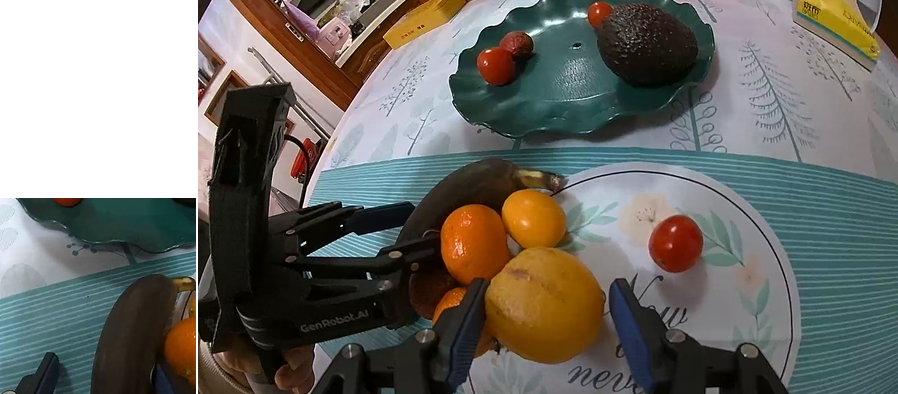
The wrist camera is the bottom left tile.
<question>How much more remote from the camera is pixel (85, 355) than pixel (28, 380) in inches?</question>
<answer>Approx. 1.5 in.</answer>
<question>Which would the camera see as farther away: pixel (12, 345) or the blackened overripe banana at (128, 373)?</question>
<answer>Pixel (12, 345).</answer>
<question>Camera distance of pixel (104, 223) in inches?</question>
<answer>Approx. 6.5 in.</answer>
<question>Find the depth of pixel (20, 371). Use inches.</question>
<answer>Approx. 4.7 in.</answer>
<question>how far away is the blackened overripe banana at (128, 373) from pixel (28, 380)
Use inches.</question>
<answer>Approx. 1.9 in.</answer>
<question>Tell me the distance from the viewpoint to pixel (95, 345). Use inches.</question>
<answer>Approx. 5.2 in.</answer>
